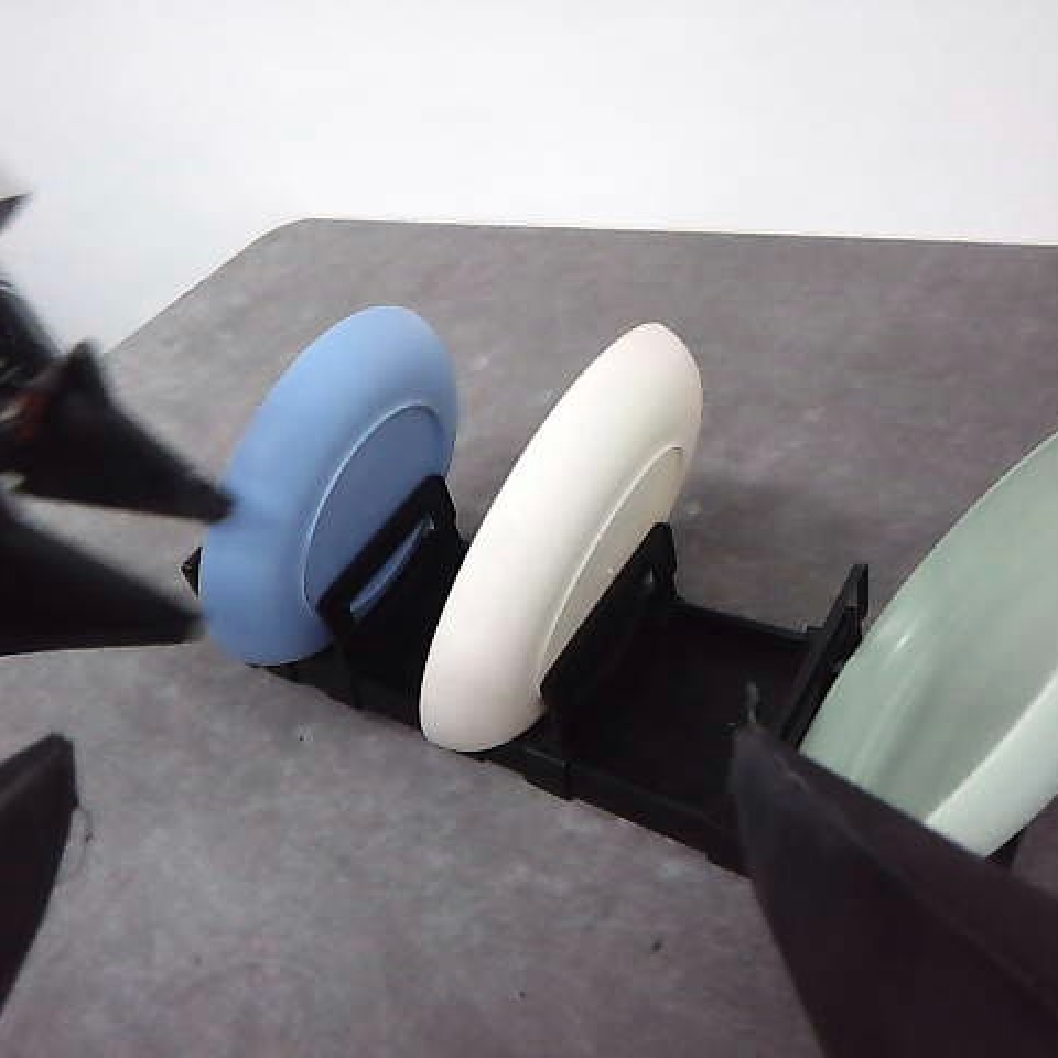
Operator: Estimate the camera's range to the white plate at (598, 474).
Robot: about 0.359 metres
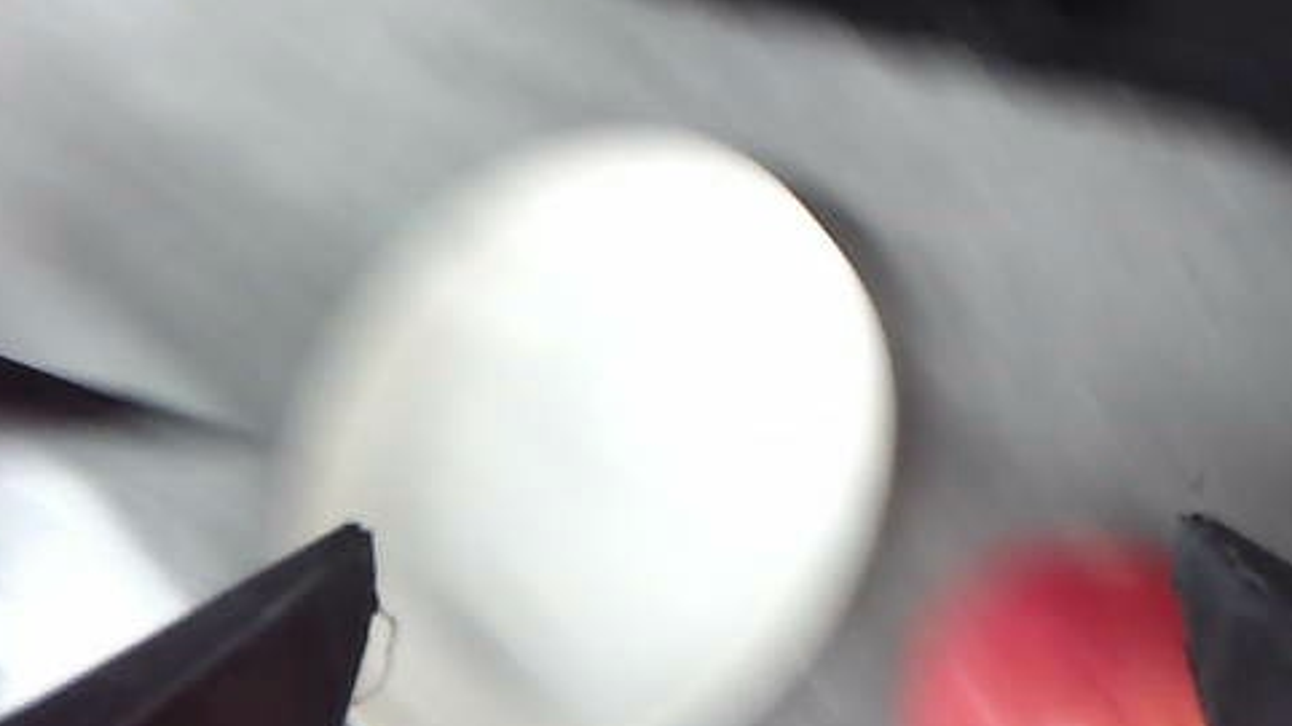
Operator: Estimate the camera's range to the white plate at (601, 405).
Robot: about 0.385 metres
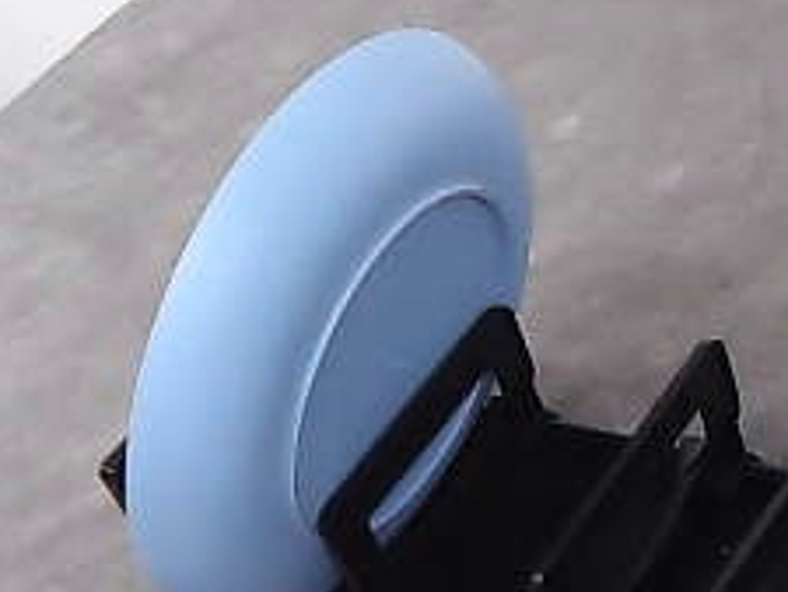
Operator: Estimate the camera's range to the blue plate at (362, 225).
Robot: about 0.444 metres
